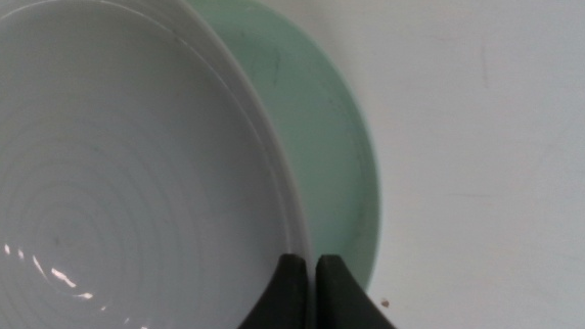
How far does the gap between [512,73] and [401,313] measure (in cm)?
10.4

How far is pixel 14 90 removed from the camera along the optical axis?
0.15m

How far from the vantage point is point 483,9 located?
0.18 metres

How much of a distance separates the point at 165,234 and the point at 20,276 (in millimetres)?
51

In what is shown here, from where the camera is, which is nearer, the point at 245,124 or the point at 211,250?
the point at 211,250

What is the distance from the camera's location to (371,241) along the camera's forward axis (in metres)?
0.19

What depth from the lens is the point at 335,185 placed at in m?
0.20

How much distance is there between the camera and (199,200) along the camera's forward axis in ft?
0.46

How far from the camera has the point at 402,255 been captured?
0.19m

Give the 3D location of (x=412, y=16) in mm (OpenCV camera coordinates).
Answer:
(49, -61, 192)

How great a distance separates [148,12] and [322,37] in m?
0.08

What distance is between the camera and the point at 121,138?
0.461 feet

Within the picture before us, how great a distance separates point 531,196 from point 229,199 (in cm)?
11.5

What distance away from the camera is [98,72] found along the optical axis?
0.465 feet

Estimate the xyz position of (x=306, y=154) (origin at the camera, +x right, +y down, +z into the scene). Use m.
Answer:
(0.006, -0.004, 0.201)

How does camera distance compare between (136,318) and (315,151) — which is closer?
(136,318)

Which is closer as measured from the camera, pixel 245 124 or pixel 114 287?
pixel 114 287

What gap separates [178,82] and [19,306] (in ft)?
0.29

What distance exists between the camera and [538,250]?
175mm

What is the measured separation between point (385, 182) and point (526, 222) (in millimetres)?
54

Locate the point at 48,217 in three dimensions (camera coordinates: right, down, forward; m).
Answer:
(-0.078, 0.017, 0.145)
